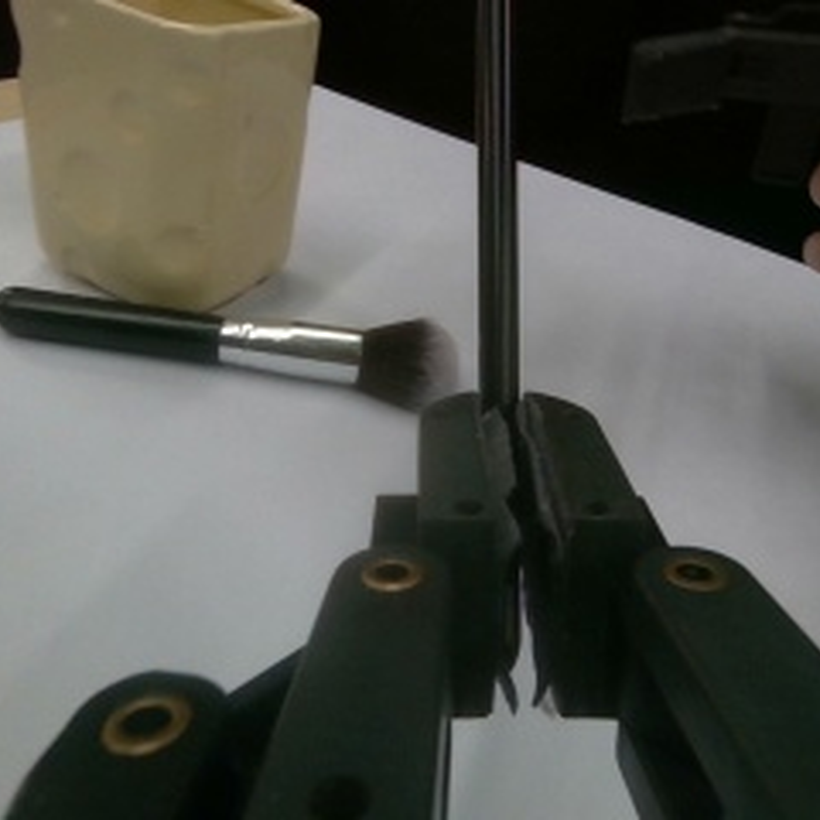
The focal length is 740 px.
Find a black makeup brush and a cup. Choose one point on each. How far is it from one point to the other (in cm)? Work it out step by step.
Black makeup brush: pixel (391, 360), depth: about 26.9 cm
Cup: pixel (165, 80), depth: about 23.0 cm
Difference across the image: about 10.9 cm
Depth difference = 26.9 - 23.0 = 3.9 cm
Straight-line distance = sqrt(difference across the image^2 + depth difference^2) = sqrt(10.9^2 + 3.9^2) = 11.6 cm
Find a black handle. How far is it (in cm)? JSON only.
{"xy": [56, 316], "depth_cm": 25.5}
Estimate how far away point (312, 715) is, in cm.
5.4
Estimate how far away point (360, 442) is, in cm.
25.9
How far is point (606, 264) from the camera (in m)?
0.43
